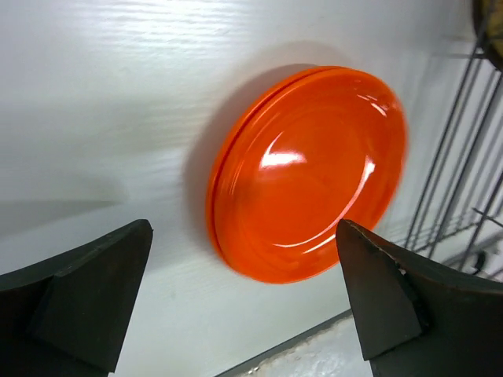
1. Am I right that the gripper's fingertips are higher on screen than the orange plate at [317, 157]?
Nope.
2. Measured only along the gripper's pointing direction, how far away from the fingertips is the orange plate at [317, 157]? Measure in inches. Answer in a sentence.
Along where the gripper points, the separation between its tips and the orange plate at [317, 157] is 2.7 inches.
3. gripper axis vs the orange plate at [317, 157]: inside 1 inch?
Nope
